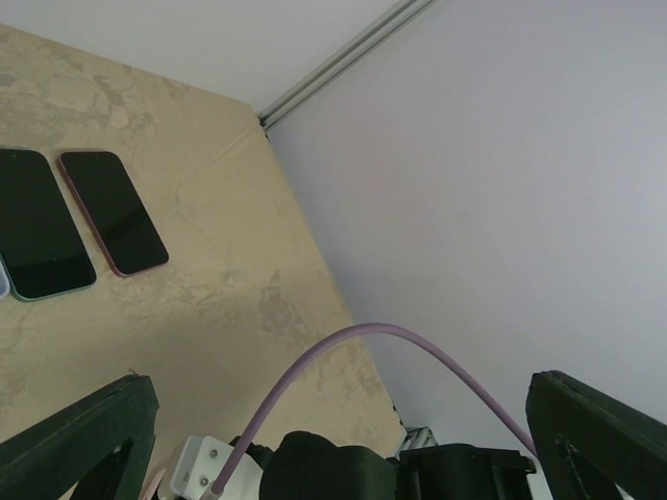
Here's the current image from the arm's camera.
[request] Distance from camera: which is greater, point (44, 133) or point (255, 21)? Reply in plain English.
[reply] Probably point (255, 21).
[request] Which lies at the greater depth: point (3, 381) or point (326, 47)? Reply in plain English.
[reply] Point (326, 47) is further.
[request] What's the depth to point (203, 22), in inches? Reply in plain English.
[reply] I'd estimate 22.3 inches.
